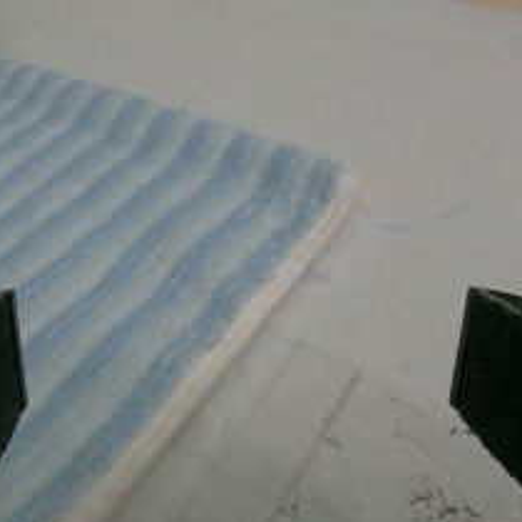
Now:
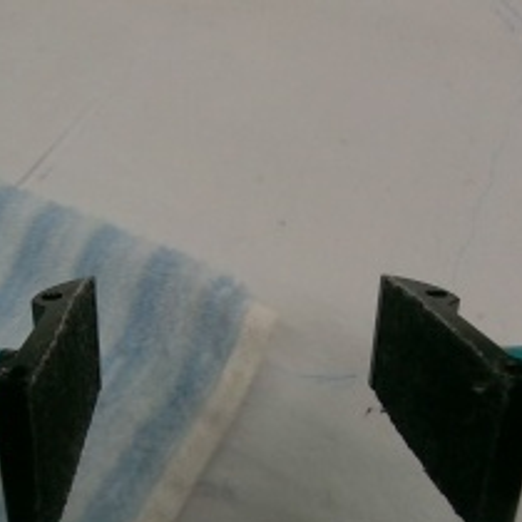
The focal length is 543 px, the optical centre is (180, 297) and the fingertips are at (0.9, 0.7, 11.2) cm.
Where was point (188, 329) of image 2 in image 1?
[303, 186]
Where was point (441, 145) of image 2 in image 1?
[469, 110]
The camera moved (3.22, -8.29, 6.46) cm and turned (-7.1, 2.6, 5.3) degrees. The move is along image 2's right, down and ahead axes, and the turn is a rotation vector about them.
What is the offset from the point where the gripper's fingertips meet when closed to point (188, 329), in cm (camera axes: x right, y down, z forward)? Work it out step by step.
Match in image 1: (303, 186)
Lens distortion: small
Corrected for the turn = (303, 186) rotated by (7.1, -2.6, -5.3) degrees = (267, 105)
Shift in y = 105 - 329 = -224 px
Pixels from centre = 105 - 297 = -192 px
Depth = (focal length · move down - pixels from centre · move ahead) / shift = (543 · (-8.29) - (-192) · 6.46) / (-224) = (-4501.47 - (-1240.32)) / (-224) = -3261.15 / (-224) = 14.6 cm
Right of the camera = (x - centre x) · depth / focal length = (188 - 180) · 14.6 / 543 = 0.2 cm
Down from the camera = (y - centre y) · depth / focal length = (329 - 297) · 14.6 / 543 = 0.9 cm
From the fingertips = (right, down, depth) - fingertips = (0.2, 0.9, 14.6) - (0.9, 0.7, 11.2) = (-0.7, 0.2, 3.4) cm
Between the fingers? no
